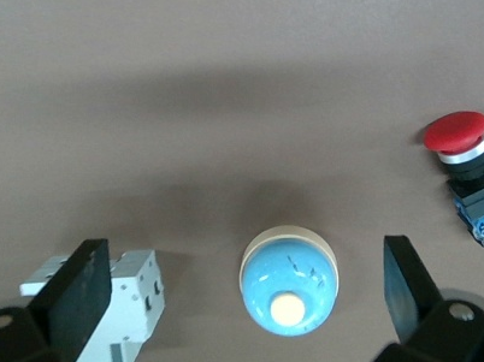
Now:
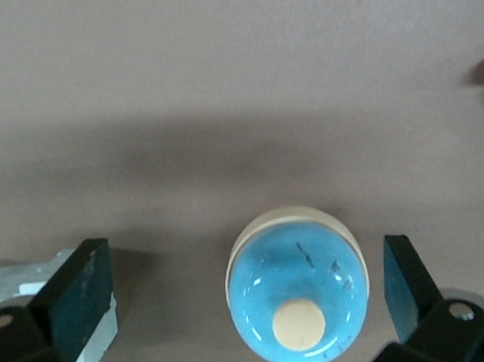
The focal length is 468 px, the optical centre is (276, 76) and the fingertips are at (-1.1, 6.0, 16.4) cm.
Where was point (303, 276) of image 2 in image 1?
[291, 277]
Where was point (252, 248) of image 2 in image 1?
[258, 256]
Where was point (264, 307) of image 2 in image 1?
[265, 296]
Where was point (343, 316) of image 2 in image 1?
[318, 303]
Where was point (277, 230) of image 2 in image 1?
[275, 244]
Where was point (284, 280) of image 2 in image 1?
[279, 279]
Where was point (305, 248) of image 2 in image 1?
[293, 259]
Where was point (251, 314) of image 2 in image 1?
[256, 300]
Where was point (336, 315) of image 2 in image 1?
[313, 303]
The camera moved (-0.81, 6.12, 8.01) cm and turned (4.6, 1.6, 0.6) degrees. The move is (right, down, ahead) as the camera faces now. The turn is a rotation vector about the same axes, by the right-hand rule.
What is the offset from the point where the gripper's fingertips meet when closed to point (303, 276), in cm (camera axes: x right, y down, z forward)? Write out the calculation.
Same point in image 1: (291, 277)
Lens distortion: small
Corrected for the turn = (291, 277) rotated by (-4.6, -1.6, -0.6) degrees = (281, 323)
Parallax in y = 323 - 276 = 47 px
Pixels from centre = 323 - 76 = 247 px
Depth = (focal length × move down - pixels from centre × move ahead) / parallax = (468 × 6.12 - 247 × 8.01) / 47 = (2864.16 - 1978.47) / 47 = 885.69 / 47 = 18.8 cm
Right of the camera = (x - centre x) × depth / focal length = (303 - 276) × 18.8 / 468 = 1.1 cm
Down from the camera = (y - centre y) × depth / focal length = (276 - 76) × 18.8 / 468 = 8.0 cm
Offset = (right, down, depth) - fingertips = (1.1, 8.0, 18.8) - (-1.1, 6.0, 16.4) = (2.2, 2.0, 2.4) cm
If I closed now, would that point be between the fingertips? no
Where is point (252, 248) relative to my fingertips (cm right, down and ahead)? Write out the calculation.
Same point in image 1: (258, 256)
Lens distortion: small
Corrected for the turn = (258, 256) rotated by (-4.6, -1.6, -0.6) degrees = (246, 301)
Parallax in y = 301 - 248 = 53 px
Pixels from centre = 301 - 76 = 225 px
Depth = (focal length × move down - pixels from centre × move ahead) / parallax = (468 × 6.12 - 225 × 8.01) / 53 = (2864.16 - 1802.25) / 53 = 1061.91 / 53 = 20.0 cm
Right of the camera = (x - centre x) × depth / focal length = (252 - 276) × 20.0 / 468 = -1.0 cm
Down from the camera = (y - centre y) × depth / focal length = (248 - 76) × 20.0 / 468 = 7.4 cm
Offset = (right, down, depth) - fingertips = (-1.0, 7.4, 20.0) - (-1.1, 6.0, 16.4) = (0.1, 1.4, 3.6) cm
If I closed now, would that point be between the fingertips? no
